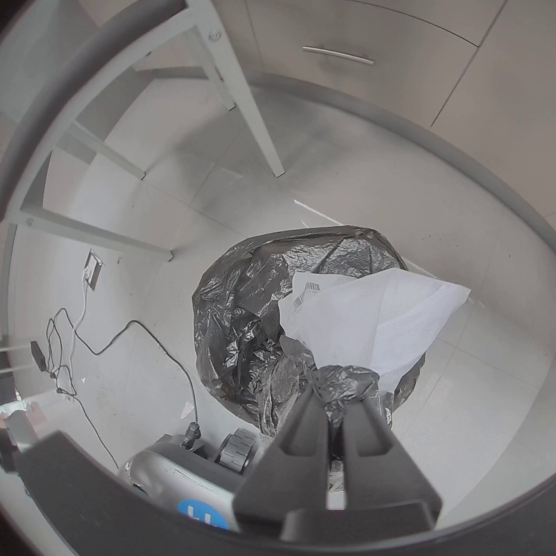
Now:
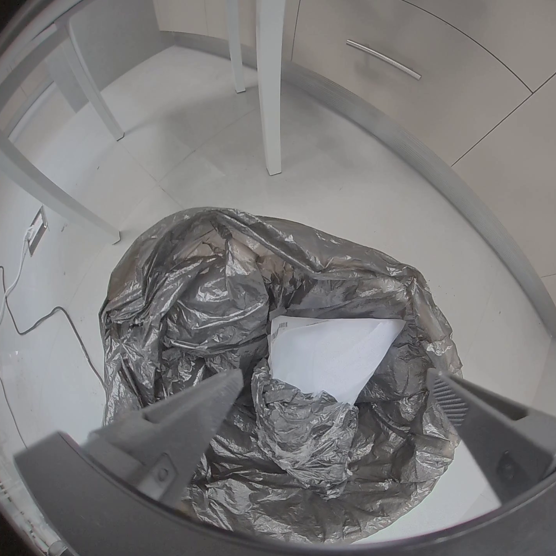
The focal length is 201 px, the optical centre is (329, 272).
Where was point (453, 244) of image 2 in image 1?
[451, 198]
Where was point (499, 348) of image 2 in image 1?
[513, 290]
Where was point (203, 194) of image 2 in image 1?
[229, 205]
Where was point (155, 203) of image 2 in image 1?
[193, 222]
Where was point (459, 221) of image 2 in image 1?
[455, 174]
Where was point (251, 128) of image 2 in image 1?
[251, 139]
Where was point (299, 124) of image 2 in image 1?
[290, 123]
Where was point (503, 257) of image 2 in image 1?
[507, 201]
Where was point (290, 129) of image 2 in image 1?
[284, 131]
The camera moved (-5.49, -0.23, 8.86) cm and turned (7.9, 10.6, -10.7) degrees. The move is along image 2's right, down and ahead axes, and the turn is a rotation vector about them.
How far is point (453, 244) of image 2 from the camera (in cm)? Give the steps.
Match in image 1: (451, 198)
Lens distortion: too large to triangulate
Estimated depth ≈ 46.1 cm
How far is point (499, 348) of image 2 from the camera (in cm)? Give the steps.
Match in image 1: (513, 290)
Lens distortion: too large to triangulate
Estimated depth ≈ 44.0 cm
